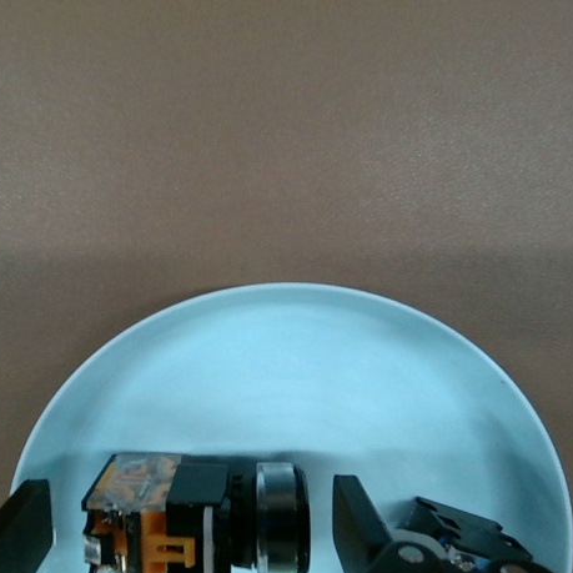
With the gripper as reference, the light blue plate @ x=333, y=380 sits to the right.
